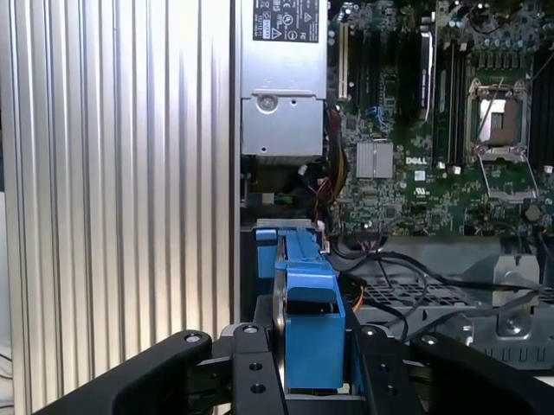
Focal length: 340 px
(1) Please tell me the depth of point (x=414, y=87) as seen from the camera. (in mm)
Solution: Somewhere near 358 mm.
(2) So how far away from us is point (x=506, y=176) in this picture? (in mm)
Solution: It's 426 mm away.
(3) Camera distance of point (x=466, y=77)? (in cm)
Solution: Depth: 41 cm.
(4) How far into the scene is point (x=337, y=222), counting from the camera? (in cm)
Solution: The camera is 42 cm from point (x=337, y=222).
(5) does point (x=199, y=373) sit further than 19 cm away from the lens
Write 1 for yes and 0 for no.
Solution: 0
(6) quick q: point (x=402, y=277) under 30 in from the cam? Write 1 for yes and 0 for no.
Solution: 1
